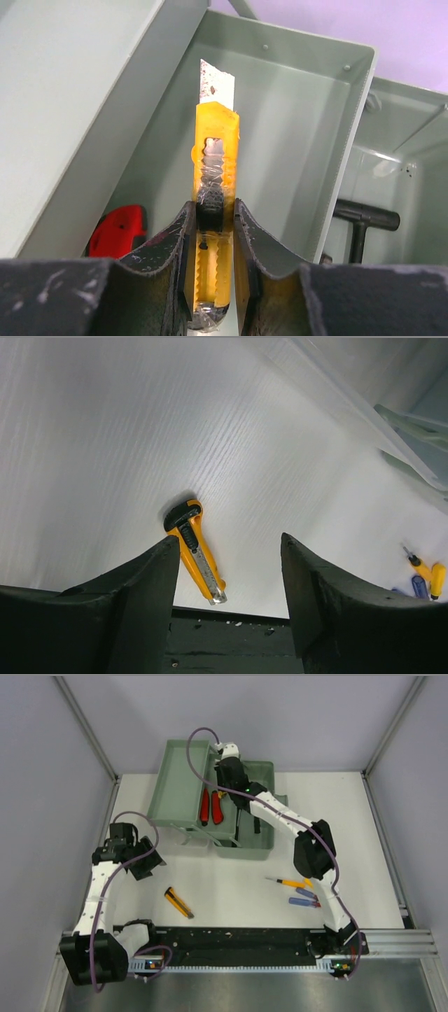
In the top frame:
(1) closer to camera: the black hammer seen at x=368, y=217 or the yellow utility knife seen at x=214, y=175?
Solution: the yellow utility knife
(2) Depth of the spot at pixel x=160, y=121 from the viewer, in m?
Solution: 0.234 metres
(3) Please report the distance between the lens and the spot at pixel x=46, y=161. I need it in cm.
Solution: 15.9 centimetres
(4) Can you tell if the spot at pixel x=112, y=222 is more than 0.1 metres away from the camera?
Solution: yep
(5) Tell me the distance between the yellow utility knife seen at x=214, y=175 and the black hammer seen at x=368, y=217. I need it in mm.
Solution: 236 millimetres
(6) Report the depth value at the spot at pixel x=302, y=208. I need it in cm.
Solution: 20.1 centimetres
